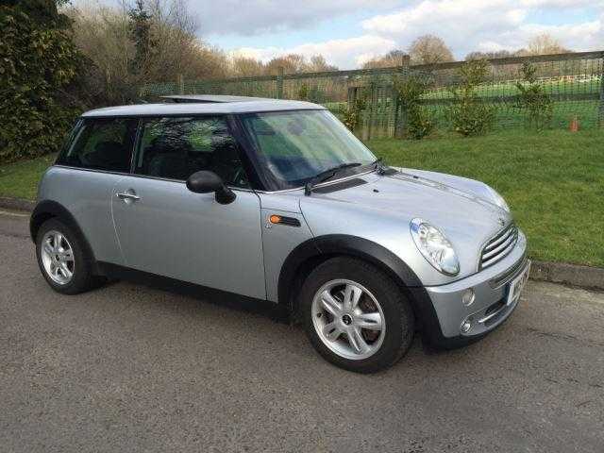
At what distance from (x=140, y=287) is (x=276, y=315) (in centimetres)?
189

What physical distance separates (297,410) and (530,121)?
874cm

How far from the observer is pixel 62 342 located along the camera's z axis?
149 inches

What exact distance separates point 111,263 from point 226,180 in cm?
136

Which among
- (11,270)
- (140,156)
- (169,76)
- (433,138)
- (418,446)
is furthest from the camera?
(169,76)

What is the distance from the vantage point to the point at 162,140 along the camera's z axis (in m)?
3.97

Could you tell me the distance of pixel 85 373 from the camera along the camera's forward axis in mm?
3342

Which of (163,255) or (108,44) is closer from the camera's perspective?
(163,255)

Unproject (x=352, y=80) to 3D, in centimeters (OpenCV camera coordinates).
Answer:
(107, -308, 1155)

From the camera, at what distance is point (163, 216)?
3.81m

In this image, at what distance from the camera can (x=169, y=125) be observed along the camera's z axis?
12.9 ft

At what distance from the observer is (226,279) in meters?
3.60

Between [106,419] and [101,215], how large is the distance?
1832 millimetres

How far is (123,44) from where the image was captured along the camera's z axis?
28984 mm

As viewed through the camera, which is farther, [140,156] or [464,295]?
[140,156]

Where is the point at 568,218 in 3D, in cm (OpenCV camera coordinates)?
(286, -9, 588)

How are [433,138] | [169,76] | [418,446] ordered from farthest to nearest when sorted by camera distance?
[169,76] → [433,138] → [418,446]

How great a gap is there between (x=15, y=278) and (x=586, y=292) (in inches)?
200

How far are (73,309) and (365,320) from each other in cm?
255

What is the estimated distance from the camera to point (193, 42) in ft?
109

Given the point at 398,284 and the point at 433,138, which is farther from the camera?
the point at 433,138

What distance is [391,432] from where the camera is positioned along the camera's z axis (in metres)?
2.69

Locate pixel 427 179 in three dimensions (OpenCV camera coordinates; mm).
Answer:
(958, -355, 4160)
